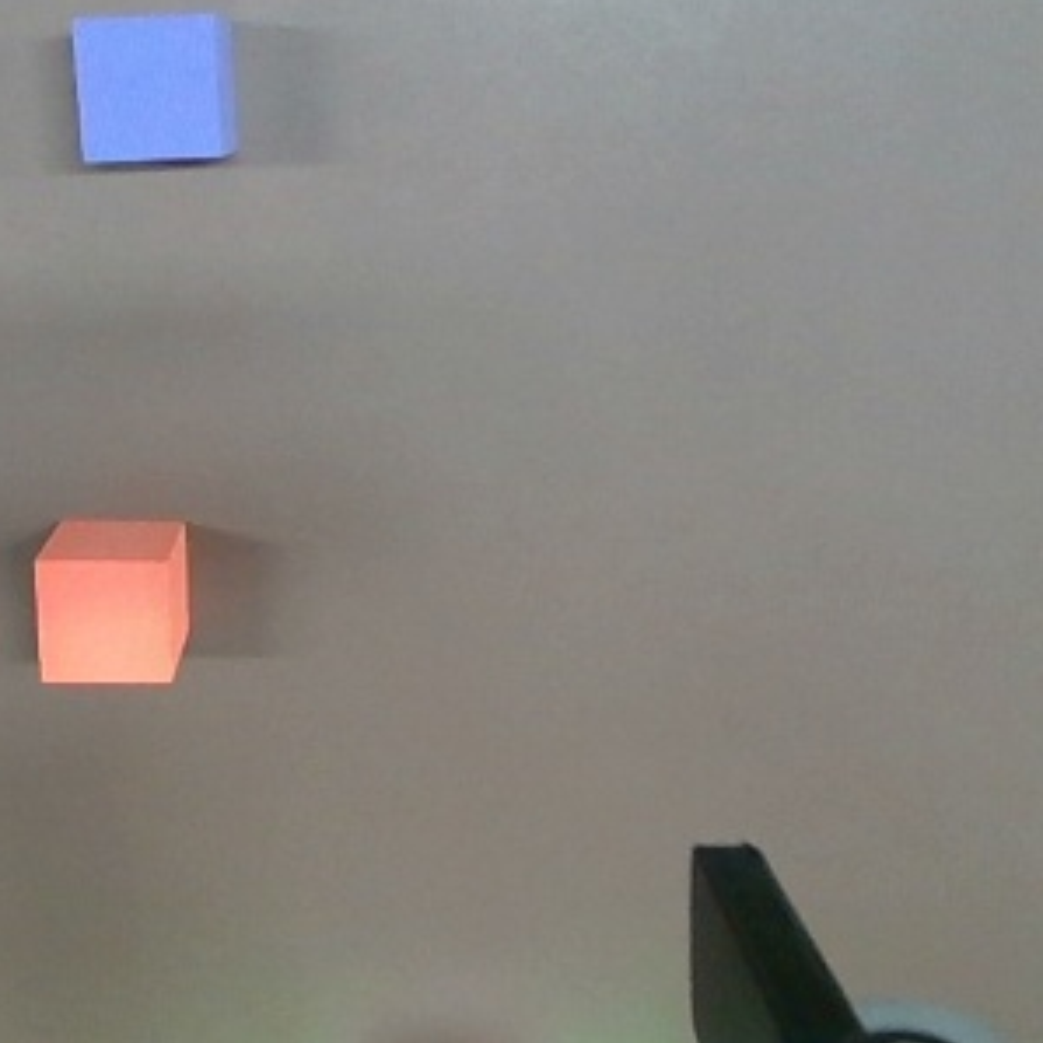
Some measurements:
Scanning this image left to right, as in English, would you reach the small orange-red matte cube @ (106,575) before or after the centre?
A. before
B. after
A.
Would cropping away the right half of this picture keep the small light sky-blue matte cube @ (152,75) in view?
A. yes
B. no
A.
